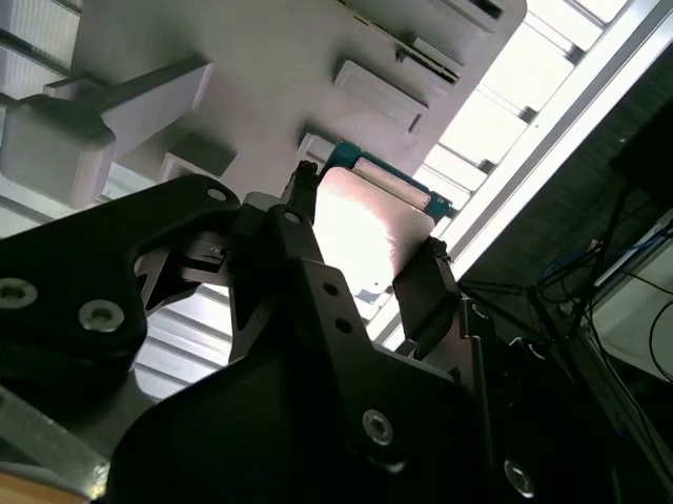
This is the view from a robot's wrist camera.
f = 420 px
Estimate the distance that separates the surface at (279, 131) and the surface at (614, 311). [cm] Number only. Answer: 128.3
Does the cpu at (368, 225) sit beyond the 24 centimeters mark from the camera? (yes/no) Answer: No
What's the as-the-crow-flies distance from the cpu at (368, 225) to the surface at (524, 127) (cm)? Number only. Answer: 17.7
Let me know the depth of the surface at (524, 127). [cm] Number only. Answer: 26.3
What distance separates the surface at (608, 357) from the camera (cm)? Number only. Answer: 132.7
